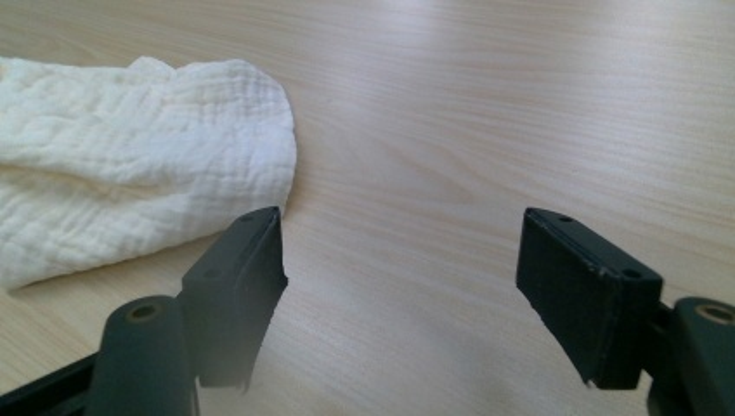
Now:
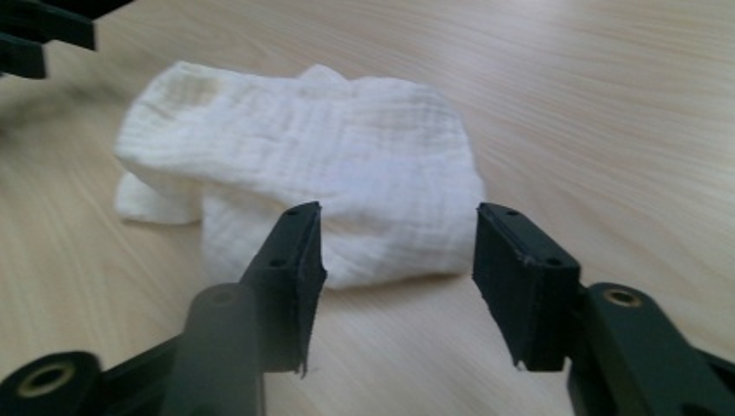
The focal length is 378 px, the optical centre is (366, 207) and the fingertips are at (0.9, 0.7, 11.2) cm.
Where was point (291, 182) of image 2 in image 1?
[85, 152]
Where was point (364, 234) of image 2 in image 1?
[171, 193]
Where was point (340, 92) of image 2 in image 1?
[162, 77]
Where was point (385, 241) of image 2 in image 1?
[189, 194]
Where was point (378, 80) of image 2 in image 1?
[203, 64]
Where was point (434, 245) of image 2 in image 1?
[239, 191]
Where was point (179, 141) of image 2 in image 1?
out of view
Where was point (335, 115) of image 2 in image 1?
[153, 96]
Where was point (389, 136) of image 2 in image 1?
[209, 110]
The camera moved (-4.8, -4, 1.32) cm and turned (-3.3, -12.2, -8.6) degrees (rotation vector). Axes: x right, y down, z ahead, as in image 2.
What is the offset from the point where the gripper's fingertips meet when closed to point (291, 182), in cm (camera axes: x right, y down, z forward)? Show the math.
Same point in image 1: (85, 152)
Lens distortion: small
Without the rotation = (85, 152) rotated by (3.3, 12.2, 8.6) degrees = (203, 106)
Disparity in x = 203 − 291 = -88 px
Pixels from centre = 203 − 366 = -163 px
Depth = (focal length × move right − pixels from centre × move ahead) / disparity = (378 × (-4.8) − (-163) × 1.32) / (-88) = (-1814.4 − (-215.16)) / (-88) = -1599.24 / (-88) = 18.2 cm
Right of the camera = (x − centre x) × depth / focal length = (291 − 366) × 18.2 / 378 = -3.6 cm
Down from the camera = (y − centre y) × depth / focal length = (182 − 207) × 18.2 / 378 = -1.2 cm
From the fingertips = (right, down, depth) − fingertips = (-3.6, -1.2, 18.2) − (0.9, 0.7, 11.2) = (-4.5, -1.9, 7.0) cm
Would closing now pinch that exact spot? no
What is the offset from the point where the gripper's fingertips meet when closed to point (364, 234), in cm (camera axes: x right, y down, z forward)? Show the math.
Same point in image 1: (171, 193)
Lens distortion: small
Without the rotation = (171, 193) rotated by (3.3, 12.2, 8.6) degrees = (268, 152)
Disparity in x = 268 − 364 = -96 px
Pixels from centre = 268 − 366 = -98 px
Depth = (focal length × move right − pixels from centre × move ahead) / disparity = (378 × (-4.8) − (-98) × 1.32) / (-96) = (-1814.4 − (-129.36)) / (-96) = -1685.04 / (-96) = 17.6 cm
Right of the camera = (x − centre x) × depth / focal length = (364 − 366) × 17.6 / 378 = -0.1 cm
Down from the camera = (y − centre y) × depth / focal length = (234 − 207) × 17.6 / 378 = 1.3 cm
From the fingertips = (right, down, depth) − fingertips = (-0.1, 1.3, 17.6) − (0.9, 0.7, 11.2) = (-1.0, 0.6, 6.4) cm
Would closing now pinch that exact spot? no
